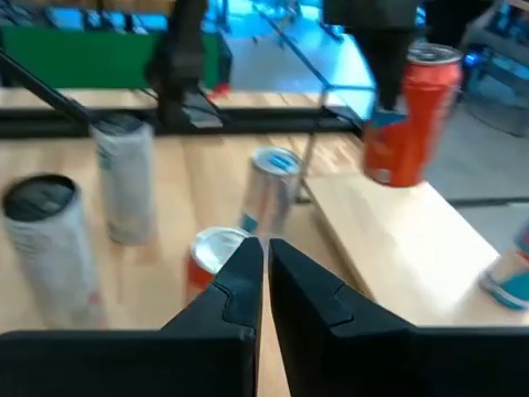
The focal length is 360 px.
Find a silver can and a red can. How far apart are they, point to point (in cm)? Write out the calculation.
Silver can: pixel (121, 132), depth ≈ 35.2 cm
Red can: pixel (400, 142), depth ≈ 32.3 cm
Gap across the image ≈ 26.1 cm
Depth gap = 35.2 - 32.3 = 2.9 cm
Total distance = √(gap across the image² + depth gap²) = √(26.1² + 2.9²) = 26.3 cm
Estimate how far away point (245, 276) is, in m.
0.078
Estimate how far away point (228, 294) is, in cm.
6.9
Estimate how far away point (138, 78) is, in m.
1.469
